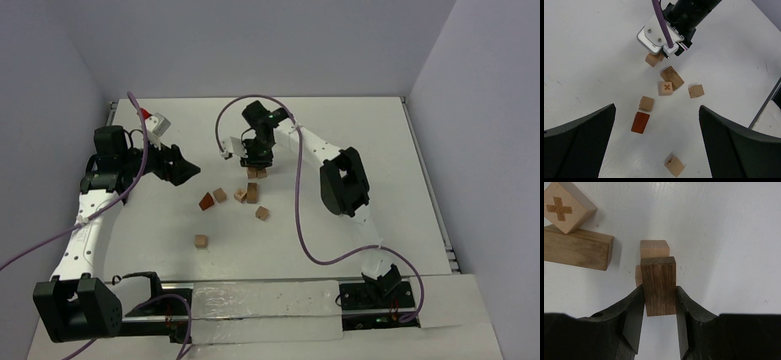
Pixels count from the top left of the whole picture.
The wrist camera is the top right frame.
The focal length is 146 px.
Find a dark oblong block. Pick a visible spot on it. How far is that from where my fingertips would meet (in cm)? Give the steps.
Where the fingertips would meet: pixel (656, 107), depth: about 14.9 cm
Dark oblong block: pixel (672, 77), depth: about 38.4 cm
Ahead = object depth - fingertip depth = 38.4 - 14.9 = 23.5 cm
Right of the fingertips: about 3.4 cm
Down from the fingertips: about -5.0 cm
Total distance = sqrt(ahead^2 + right^2 + down^2) = sqrt(23.5^2 + 3.4^2 + (-5.0)^2) = 24.3 cm
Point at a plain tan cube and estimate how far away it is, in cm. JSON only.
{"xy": [646, 103], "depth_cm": 34.5}
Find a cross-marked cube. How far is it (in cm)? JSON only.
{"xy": [666, 88], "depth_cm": 37.0}
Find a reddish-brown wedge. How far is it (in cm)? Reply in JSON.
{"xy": [640, 122], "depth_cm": 33.7}
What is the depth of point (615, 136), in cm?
33.2
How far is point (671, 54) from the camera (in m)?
0.210
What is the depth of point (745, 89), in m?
0.484
